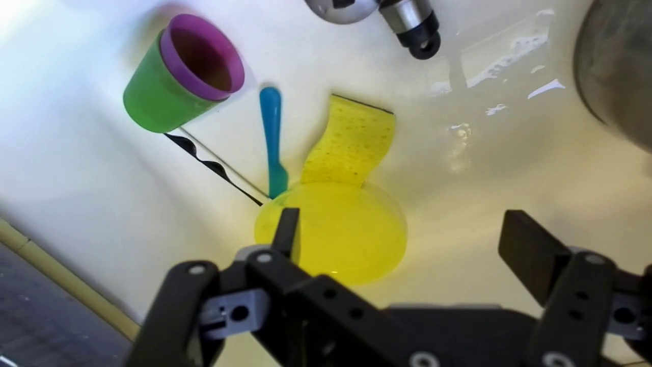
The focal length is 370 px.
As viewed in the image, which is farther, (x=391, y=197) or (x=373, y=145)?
(x=391, y=197)

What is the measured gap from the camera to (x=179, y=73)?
30.1cm

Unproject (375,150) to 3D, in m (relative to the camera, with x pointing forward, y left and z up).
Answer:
(0.391, -0.050, 0.036)

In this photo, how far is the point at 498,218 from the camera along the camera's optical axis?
454mm

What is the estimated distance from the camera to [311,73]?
0.37 m

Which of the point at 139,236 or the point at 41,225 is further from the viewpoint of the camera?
the point at 139,236

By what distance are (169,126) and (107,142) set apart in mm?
78

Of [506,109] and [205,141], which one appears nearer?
[506,109]

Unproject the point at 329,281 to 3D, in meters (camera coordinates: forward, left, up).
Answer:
(0.096, 0.000, -0.025)

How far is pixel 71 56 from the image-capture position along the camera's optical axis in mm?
344

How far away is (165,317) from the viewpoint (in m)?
0.09

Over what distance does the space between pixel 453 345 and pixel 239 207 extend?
16.26 inches

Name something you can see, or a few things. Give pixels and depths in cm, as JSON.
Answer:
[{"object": "plate", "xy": [351, 235], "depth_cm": 46.6}, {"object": "yellow sponge", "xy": [351, 139], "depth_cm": 38.7}, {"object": "blue knife", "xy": [271, 138], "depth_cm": 41.5}]

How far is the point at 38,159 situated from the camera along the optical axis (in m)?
0.32

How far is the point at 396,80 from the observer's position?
368 mm

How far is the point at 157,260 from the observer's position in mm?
403

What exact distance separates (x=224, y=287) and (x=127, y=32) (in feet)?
1.08
